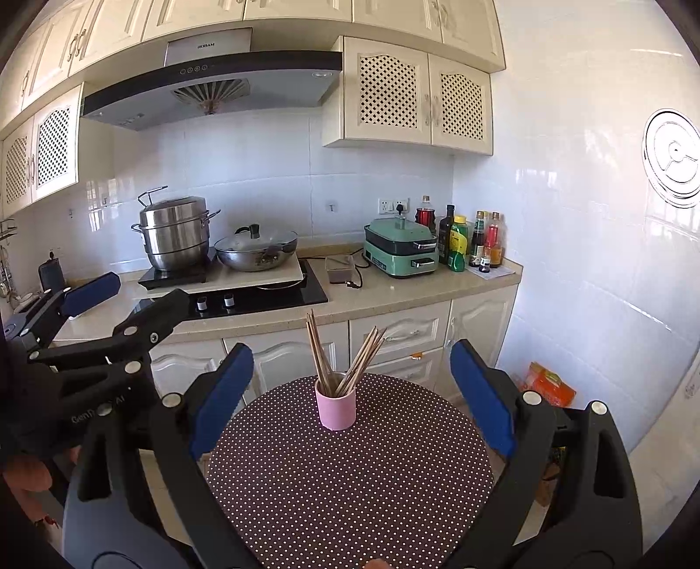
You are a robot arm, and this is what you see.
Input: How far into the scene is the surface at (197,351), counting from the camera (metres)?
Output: 0.728 m or so.
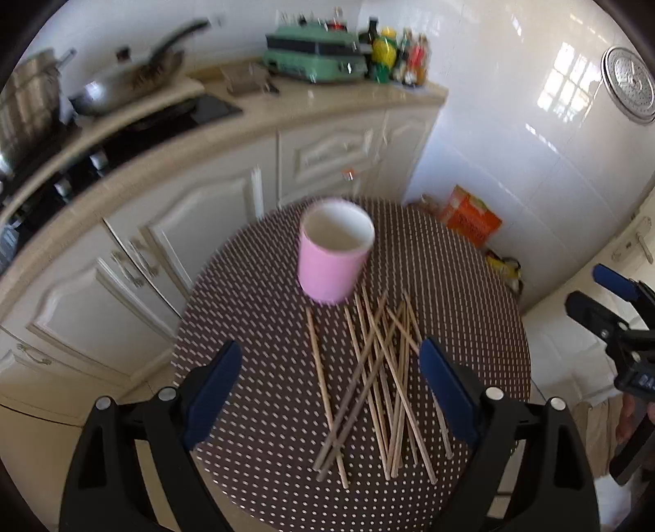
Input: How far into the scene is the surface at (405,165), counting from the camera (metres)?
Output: 1.076 m or so.
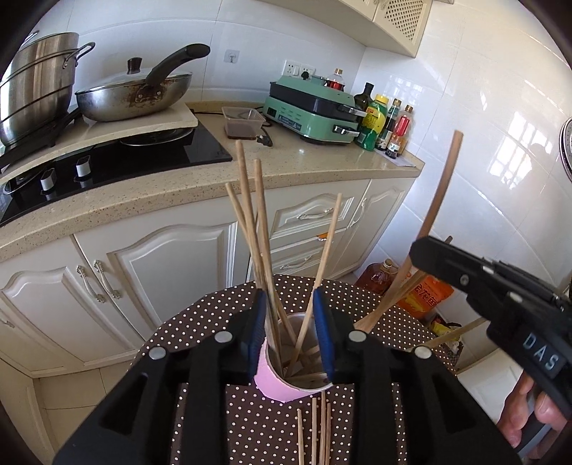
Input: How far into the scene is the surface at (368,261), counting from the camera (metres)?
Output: 1.263 m or so.
